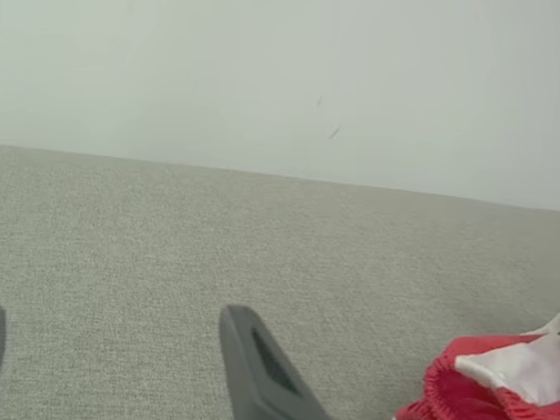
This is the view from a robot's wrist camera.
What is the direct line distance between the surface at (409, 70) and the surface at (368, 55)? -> 5.5 centimetres
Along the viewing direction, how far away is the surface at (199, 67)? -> 62.0 centimetres
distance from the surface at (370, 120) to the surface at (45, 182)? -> 44.3 centimetres
